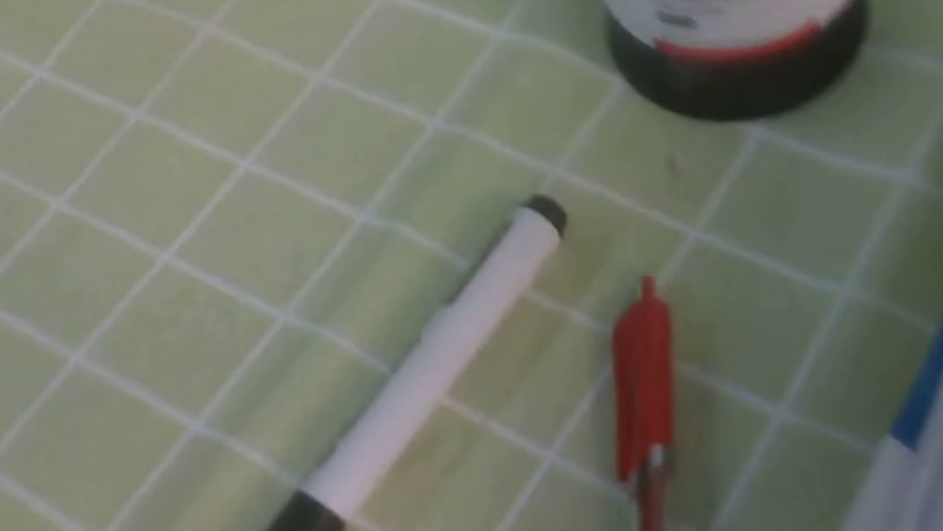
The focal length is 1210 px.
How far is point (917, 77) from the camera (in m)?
0.37
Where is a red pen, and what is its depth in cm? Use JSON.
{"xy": [643, 329], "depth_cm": 32.8}
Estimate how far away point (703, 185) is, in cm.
36.0
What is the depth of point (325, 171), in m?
0.38
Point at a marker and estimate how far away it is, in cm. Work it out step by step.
Location: (319, 509)
Edges: (371, 406), (412, 438)
Span in the image = sqrt((412 - 371)^2 + (438 - 406)^2) = 52 px
Real span: about 1.4 cm
Depth = focal length * real span / span in the image = 1210 * 1.4 / 52 = 32.6 cm
